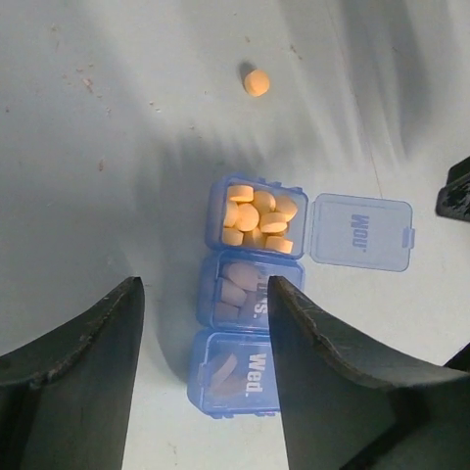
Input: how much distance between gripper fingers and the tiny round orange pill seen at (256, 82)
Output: 90 mm
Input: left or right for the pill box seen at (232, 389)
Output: Right
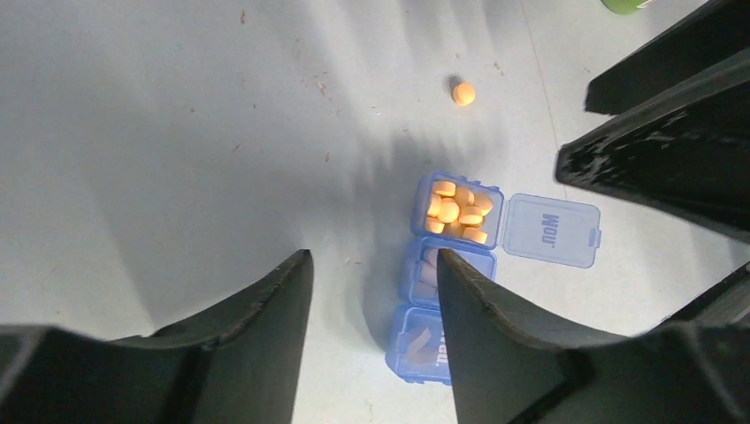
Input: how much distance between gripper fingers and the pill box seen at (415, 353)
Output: 43 mm
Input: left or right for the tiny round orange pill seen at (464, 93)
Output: Right
